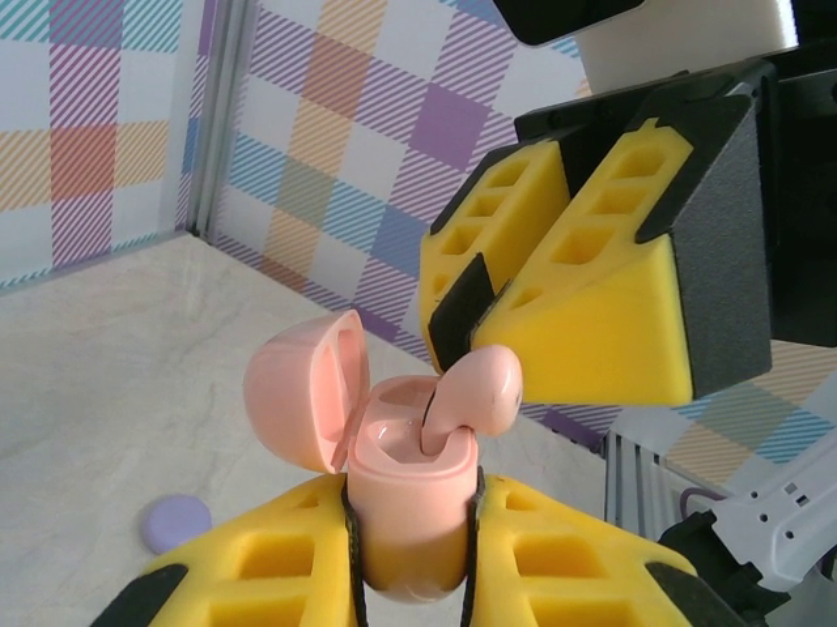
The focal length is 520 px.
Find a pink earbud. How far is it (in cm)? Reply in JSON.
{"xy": [479, 389], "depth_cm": 8.2}
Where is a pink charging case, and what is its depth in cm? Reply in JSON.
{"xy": [399, 516], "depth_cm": 7.2}
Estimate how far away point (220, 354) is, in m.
0.605
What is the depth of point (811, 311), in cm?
12.1
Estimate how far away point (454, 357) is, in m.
0.111
